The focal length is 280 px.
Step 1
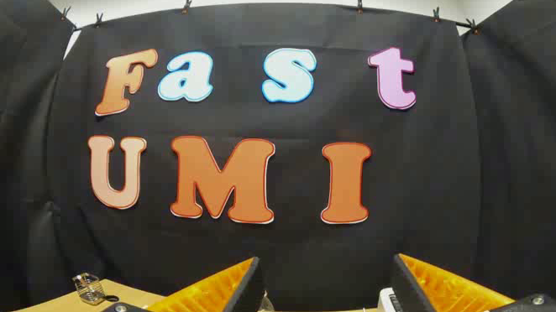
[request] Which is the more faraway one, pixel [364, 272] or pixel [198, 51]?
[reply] Pixel [198, 51]
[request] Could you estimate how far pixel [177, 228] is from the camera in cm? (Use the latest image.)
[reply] 88.8 cm
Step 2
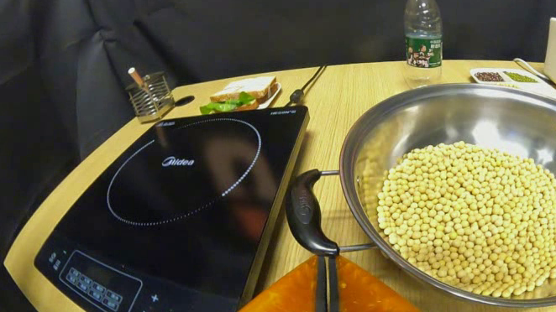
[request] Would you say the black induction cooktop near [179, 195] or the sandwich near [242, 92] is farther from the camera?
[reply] The sandwich
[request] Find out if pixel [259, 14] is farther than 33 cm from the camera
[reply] Yes
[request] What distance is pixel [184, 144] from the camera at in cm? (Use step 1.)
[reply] 91.0 cm
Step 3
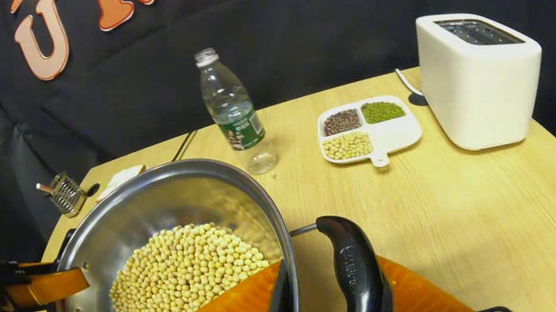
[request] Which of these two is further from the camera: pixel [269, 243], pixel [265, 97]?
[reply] Pixel [265, 97]
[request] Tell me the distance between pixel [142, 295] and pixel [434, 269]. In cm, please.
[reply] 29.2 cm
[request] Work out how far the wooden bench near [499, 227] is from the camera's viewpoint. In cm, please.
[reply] 21.2 cm
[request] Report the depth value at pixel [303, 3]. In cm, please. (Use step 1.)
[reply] 100.0 cm
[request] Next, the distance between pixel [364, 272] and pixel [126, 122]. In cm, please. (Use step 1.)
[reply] 110.2 cm
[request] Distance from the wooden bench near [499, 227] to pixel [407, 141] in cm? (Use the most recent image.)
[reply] 20.1 cm
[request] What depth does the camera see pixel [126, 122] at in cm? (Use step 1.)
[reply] 94.1 cm
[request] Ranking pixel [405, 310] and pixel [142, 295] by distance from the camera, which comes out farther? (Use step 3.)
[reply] Pixel [142, 295]
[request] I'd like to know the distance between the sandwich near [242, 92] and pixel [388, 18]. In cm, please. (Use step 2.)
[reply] 44.8 cm
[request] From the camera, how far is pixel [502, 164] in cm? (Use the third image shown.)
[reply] 26.9 cm
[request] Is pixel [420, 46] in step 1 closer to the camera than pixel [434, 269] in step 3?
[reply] No
